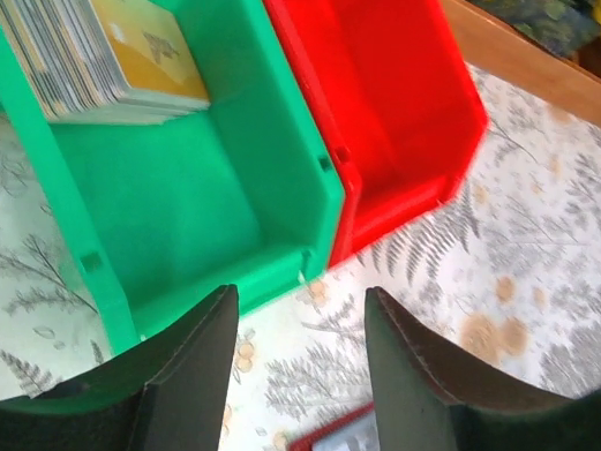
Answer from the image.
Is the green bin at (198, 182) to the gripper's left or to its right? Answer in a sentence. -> To line up with the green bin at (198, 182), the gripper must shift left.
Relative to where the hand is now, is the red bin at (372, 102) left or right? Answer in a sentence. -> The lateral correction needed for the red bin at (372, 102) is to the right.
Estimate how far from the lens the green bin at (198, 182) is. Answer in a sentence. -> The green bin at (198, 182) has a depth from the camera of 11.1 inches.
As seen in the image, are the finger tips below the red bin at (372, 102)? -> Yes.
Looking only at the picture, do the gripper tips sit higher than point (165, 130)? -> No.
